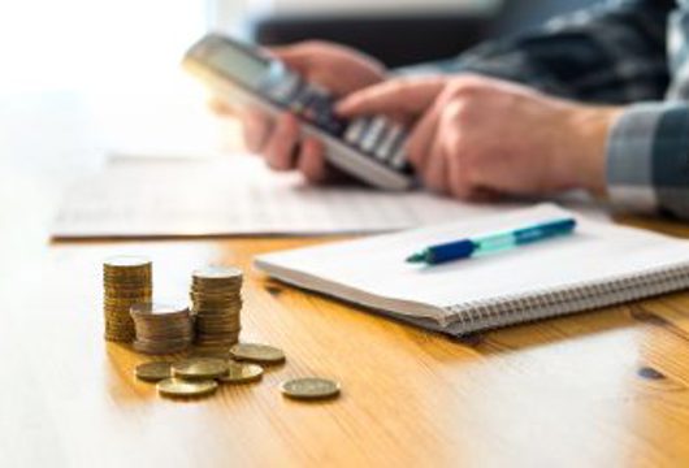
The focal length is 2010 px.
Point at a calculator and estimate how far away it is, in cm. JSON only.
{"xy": [307, 102], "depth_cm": 126.8}
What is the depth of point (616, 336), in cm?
90.9
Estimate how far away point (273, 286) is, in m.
0.977
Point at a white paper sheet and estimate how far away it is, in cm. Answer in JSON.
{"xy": [239, 202], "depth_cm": 118.2}
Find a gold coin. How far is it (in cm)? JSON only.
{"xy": [310, 388], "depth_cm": 83.8}
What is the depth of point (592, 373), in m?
0.862
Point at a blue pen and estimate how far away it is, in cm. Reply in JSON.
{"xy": [493, 242], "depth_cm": 99.8}
